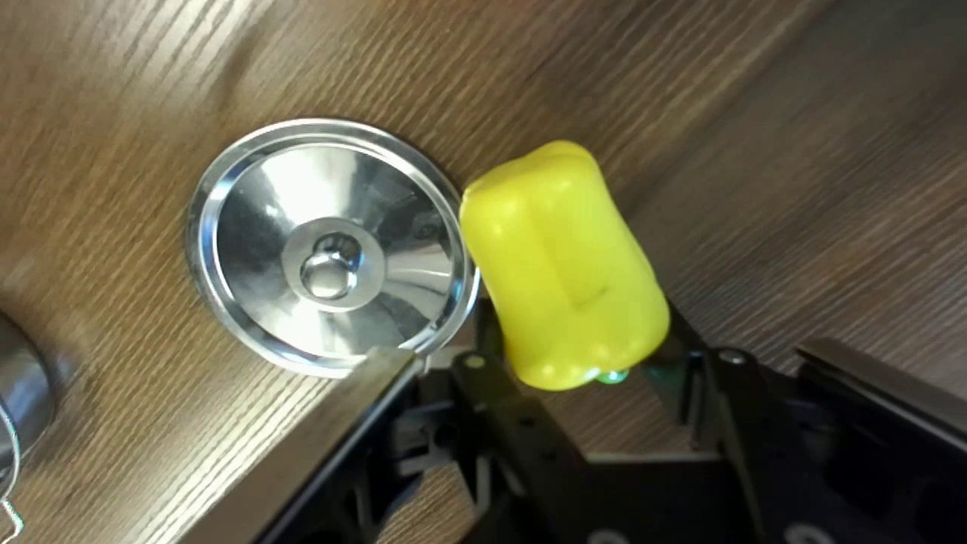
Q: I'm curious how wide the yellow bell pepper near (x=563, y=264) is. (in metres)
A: 0.04 m
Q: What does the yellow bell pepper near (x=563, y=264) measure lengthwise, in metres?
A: 0.07 m
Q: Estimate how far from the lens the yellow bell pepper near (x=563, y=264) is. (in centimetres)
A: 15 cm
